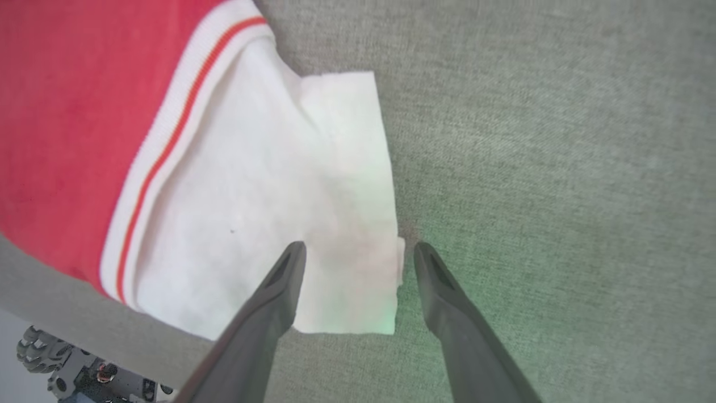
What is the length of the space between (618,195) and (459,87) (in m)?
0.07

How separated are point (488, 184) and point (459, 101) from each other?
32 millimetres

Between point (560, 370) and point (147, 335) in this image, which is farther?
point (147, 335)

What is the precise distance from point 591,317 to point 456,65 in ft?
0.35

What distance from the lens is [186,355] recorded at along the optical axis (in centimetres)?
13.6

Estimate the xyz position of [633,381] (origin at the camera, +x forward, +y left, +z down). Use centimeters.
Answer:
(10.3, -10.6, 6.9)

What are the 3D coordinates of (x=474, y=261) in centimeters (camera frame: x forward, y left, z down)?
(10.6, -4.4, 2.3)

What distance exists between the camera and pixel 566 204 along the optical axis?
100mm

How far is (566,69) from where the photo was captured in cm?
9.7

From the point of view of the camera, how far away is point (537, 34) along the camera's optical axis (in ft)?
0.32

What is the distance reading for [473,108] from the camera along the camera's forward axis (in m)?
0.10

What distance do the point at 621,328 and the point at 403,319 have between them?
80mm

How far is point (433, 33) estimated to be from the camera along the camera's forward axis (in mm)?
101

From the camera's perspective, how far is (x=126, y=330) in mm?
142

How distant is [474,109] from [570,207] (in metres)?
0.05

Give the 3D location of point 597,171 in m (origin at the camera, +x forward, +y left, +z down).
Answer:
(0.098, -0.085, -0.011)

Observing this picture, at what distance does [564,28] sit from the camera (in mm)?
96

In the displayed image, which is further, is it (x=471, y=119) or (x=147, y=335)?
(x=147, y=335)

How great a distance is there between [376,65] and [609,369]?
14.5 cm

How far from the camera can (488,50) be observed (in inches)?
3.92
